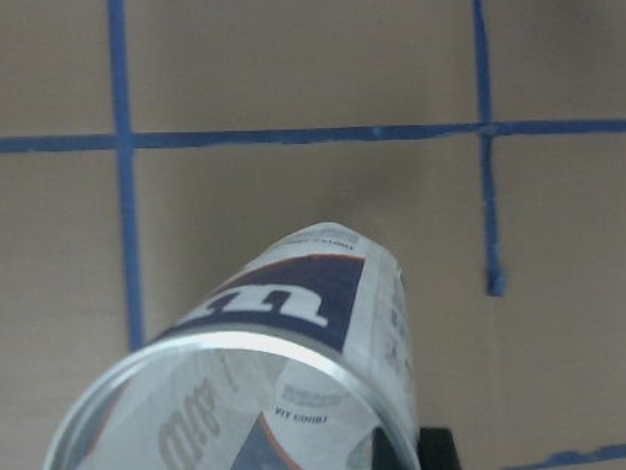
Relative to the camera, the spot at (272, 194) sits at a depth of 452 mm.
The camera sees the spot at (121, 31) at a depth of 442 mm.
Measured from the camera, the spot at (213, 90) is 448 mm away.
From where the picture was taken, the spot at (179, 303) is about 446 mm away.
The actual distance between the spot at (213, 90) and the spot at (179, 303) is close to 141 mm.
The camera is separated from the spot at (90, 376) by 441 mm.
